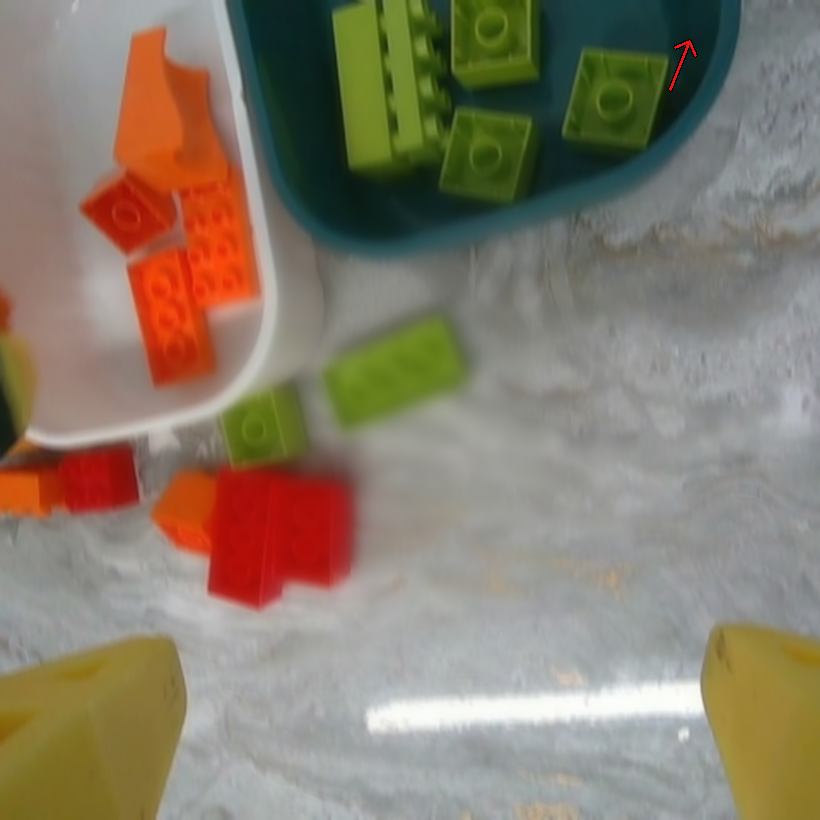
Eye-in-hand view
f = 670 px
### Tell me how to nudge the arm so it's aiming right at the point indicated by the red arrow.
Right: 92 mm; up: 91 mm

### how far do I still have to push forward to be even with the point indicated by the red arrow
205 mm

